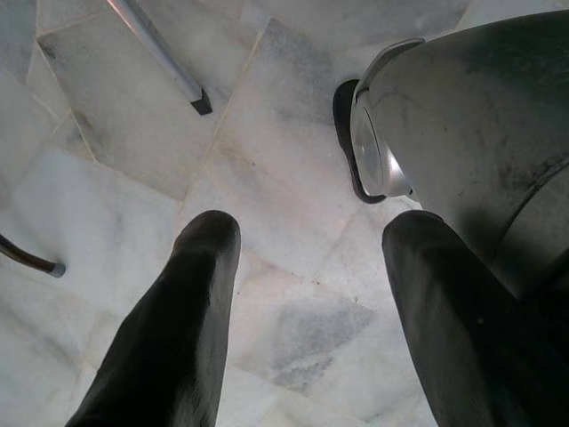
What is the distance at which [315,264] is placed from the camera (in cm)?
61.6

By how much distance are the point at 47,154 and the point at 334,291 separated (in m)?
0.540

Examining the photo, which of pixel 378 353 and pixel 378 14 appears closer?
pixel 378 14

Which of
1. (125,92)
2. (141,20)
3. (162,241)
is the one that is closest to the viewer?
(141,20)

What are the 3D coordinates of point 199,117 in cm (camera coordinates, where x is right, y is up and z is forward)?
(-13.5, 15.5, 55.7)

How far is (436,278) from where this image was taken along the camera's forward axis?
7.2 centimetres

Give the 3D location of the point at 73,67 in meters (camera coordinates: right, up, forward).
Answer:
(-0.329, 0.232, 0.547)

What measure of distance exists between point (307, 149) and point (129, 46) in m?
0.307

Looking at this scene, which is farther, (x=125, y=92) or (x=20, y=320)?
(x=20, y=320)

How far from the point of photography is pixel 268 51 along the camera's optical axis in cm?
51.9

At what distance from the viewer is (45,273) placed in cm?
66.7

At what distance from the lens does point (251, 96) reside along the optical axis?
1.778 feet

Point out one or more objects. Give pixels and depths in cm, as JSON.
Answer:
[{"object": "marble floor", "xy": [268, 179], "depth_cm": 58.0}]

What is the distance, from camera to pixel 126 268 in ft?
2.137

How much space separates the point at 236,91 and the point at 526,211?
509 millimetres

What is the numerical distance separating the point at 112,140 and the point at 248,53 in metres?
0.262

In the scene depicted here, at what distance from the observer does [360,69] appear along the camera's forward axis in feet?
1.699

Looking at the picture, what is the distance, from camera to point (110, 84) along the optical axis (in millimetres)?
552
